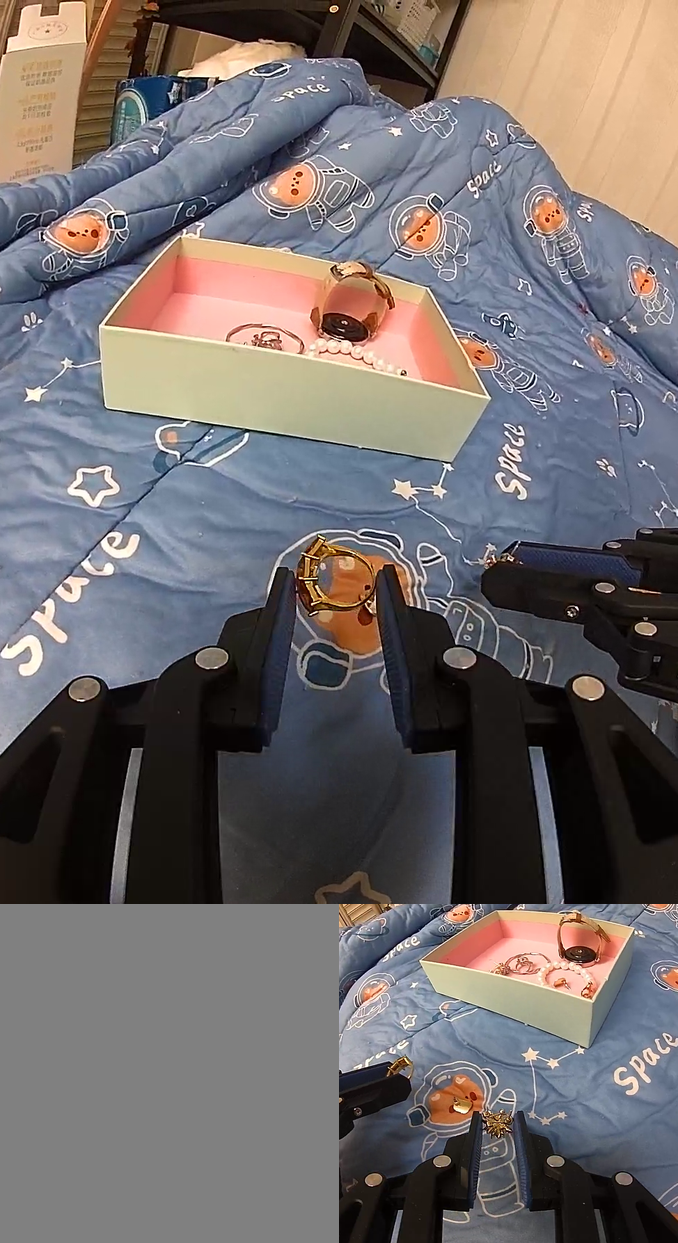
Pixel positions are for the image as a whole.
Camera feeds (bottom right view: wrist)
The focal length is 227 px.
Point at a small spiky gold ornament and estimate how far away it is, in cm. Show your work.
Location: (497, 1126)
Opposite edges: (496, 1112), (499, 1138)
Span in pixels = √((499 - 496)² + (1138 - 1112)²) = 26 px
Physical span ≈ 1.5 cm
Distance from the camera = focal length × physical span / span in pixels = 227 × 1.5 / 26 = 13.1 cm
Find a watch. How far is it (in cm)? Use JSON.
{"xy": [578, 940], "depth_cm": 24.3}
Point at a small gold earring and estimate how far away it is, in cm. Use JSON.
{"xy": [462, 1106], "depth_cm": 16.5}
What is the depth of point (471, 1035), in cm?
20.7
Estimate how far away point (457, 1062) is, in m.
0.192
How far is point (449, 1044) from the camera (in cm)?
20.8
